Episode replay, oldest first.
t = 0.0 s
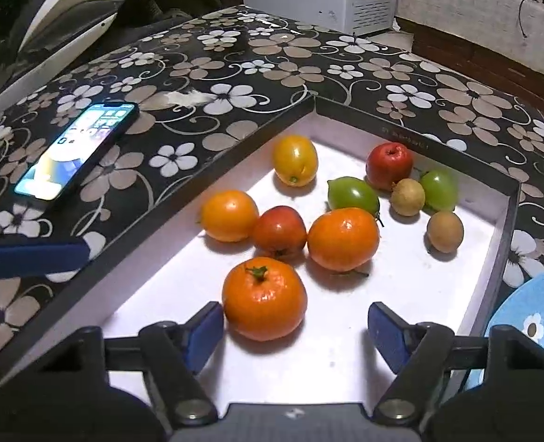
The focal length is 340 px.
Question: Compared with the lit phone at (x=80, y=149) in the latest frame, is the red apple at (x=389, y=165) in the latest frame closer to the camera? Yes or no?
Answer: Yes

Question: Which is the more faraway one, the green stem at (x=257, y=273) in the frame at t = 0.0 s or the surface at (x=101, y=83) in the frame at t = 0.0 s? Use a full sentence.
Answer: From the camera's viewpoint, the farther of the green stem at (x=257, y=273) in the frame at t = 0.0 s and the surface at (x=101, y=83) in the frame at t = 0.0 s is the surface at (x=101, y=83) in the frame at t = 0.0 s.

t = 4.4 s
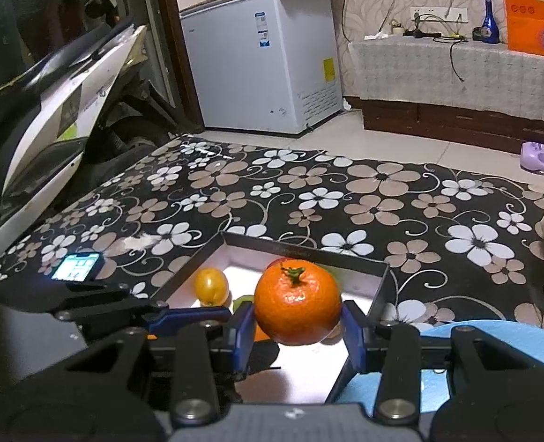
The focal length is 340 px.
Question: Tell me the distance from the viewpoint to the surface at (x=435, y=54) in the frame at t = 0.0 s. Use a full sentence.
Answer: The estimated depth of the surface at (x=435, y=54) in the frame at t = 0.0 s from the camera is 152.5 cm.

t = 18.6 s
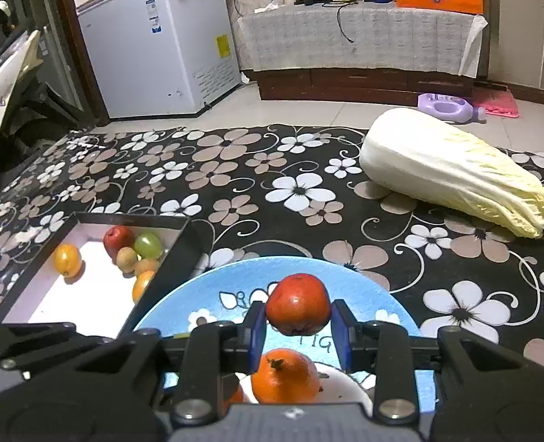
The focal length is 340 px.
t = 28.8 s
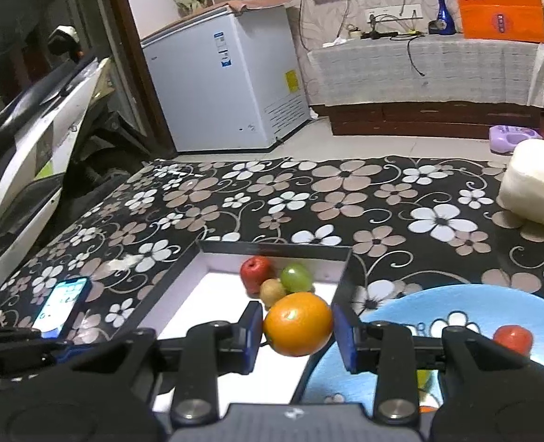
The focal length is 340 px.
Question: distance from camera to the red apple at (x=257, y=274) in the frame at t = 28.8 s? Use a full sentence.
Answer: The depth of the red apple at (x=257, y=274) in the frame at t = 28.8 s is 32.1 cm.

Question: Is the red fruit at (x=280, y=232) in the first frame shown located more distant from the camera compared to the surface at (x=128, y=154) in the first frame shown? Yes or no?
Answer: No

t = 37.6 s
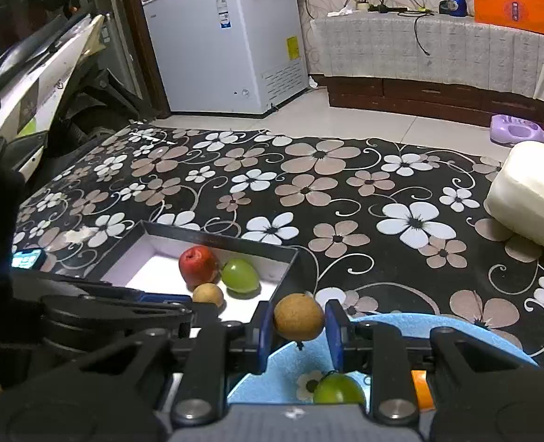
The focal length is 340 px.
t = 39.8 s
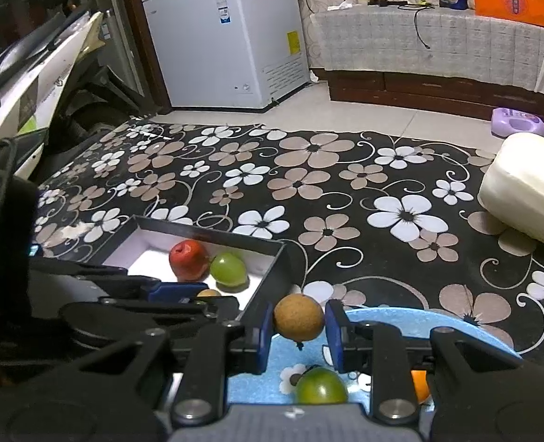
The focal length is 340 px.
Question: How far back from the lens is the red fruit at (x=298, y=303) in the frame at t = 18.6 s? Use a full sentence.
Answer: The red fruit at (x=298, y=303) in the frame at t = 18.6 s appears at a camera distance of 13.7 cm.

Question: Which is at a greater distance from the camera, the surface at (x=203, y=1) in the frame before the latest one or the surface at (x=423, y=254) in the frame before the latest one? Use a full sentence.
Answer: Of the surface at (x=203, y=1) in the frame before the latest one and the surface at (x=423, y=254) in the frame before the latest one, the one farther from the camera is the surface at (x=203, y=1) in the frame before the latest one.

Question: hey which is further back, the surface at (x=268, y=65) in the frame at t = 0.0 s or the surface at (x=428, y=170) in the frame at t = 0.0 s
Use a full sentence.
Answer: In terms of distance to the camera, between the surface at (x=268, y=65) in the frame at t = 0.0 s and the surface at (x=428, y=170) in the frame at t = 0.0 s the larger belongs to the surface at (x=268, y=65) in the frame at t = 0.0 s.

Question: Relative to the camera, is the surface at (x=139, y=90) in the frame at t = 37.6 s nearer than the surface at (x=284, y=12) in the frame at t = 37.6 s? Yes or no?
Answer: No

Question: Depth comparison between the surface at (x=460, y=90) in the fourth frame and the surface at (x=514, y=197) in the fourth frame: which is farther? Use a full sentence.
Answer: Of the surface at (x=460, y=90) in the fourth frame and the surface at (x=514, y=197) in the fourth frame, the one sitting further away is the surface at (x=460, y=90) in the fourth frame.

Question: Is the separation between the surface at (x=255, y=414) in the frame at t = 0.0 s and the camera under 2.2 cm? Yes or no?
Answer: No

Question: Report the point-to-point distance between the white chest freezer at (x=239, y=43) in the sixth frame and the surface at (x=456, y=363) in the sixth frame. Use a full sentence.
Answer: The white chest freezer at (x=239, y=43) in the sixth frame and the surface at (x=456, y=363) in the sixth frame sit about 189.3 cm from each other.

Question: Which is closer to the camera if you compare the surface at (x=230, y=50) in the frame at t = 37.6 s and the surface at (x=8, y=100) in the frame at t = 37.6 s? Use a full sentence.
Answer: In the comparison between the surface at (x=230, y=50) in the frame at t = 37.6 s and the surface at (x=8, y=100) in the frame at t = 37.6 s, the closer to the camera is the surface at (x=8, y=100) in the frame at t = 37.6 s.

